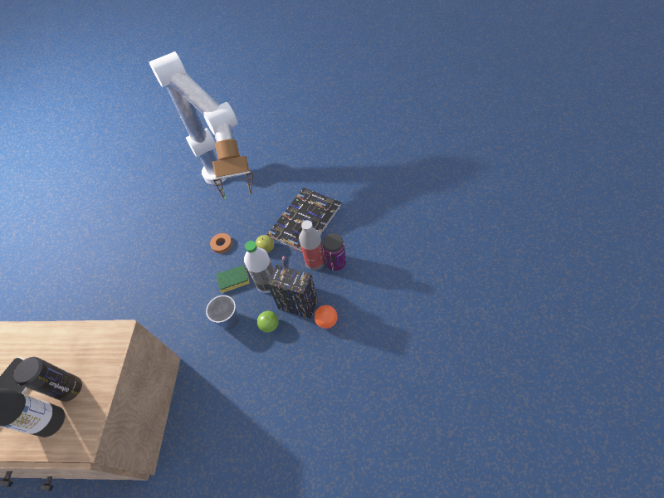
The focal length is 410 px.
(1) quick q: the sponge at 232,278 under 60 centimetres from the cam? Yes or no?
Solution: no
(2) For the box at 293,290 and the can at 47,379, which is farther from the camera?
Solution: the box
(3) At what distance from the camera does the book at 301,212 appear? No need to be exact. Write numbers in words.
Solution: one hundred forty centimetres
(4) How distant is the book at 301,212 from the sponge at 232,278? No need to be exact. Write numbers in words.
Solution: thirty-two centimetres
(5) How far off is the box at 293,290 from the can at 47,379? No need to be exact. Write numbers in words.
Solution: fifty-five centimetres
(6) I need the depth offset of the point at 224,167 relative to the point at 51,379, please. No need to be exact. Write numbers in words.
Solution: forty-five centimetres
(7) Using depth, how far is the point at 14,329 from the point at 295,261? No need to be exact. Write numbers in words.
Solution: seventy-three centimetres
